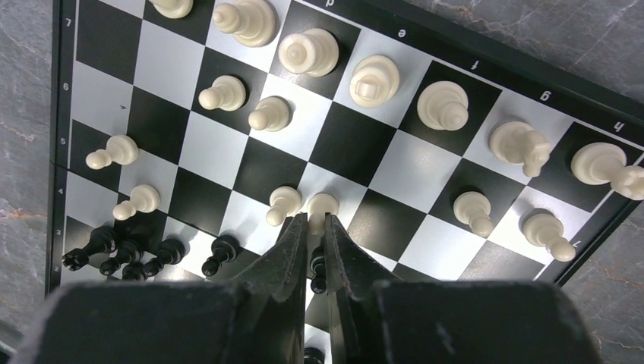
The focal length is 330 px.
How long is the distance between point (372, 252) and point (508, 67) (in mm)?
104

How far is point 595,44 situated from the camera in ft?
0.45

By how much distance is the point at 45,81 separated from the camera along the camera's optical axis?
0.19 metres

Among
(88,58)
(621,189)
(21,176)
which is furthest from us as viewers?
(21,176)

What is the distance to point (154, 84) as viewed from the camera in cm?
15.9

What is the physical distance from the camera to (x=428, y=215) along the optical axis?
159mm

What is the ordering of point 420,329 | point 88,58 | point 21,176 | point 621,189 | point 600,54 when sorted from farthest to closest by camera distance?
point 21,176 → point 88,58 → point 600,54 → point 621,189 → point 420,329

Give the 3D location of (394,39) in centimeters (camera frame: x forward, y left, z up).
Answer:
(13.3, -3.0, 5.9)

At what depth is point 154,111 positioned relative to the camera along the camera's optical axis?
0.538ft

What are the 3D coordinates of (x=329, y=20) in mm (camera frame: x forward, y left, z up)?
(135, -4, 67)

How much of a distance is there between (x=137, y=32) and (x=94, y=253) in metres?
0.12

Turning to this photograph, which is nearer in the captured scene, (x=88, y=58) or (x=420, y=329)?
(x=420, y=329)

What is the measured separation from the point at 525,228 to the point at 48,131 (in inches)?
10.70

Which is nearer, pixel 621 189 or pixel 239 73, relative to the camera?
pixel 621 189

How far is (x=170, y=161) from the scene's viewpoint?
0.568ft

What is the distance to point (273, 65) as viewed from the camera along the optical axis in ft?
0.48

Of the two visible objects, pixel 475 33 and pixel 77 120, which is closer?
pixel 475 33

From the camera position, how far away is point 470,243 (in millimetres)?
161

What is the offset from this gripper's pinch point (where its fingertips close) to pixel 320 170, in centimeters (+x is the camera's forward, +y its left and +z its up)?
(1.1, -0.2, 2.4)

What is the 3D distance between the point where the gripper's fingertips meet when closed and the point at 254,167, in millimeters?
43

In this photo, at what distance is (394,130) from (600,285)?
0.474ft

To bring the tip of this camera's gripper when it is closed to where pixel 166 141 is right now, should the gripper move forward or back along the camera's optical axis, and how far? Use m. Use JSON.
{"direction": "forward", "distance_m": 0.020}

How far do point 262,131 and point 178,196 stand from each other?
6.3cm

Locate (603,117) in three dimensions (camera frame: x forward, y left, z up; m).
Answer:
(0.131, -0.114, 0.026)

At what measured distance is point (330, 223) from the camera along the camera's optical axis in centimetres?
12.8

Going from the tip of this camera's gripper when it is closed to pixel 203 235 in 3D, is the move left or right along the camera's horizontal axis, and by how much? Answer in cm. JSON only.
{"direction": "left", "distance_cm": 6.5}

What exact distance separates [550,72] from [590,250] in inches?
3.44
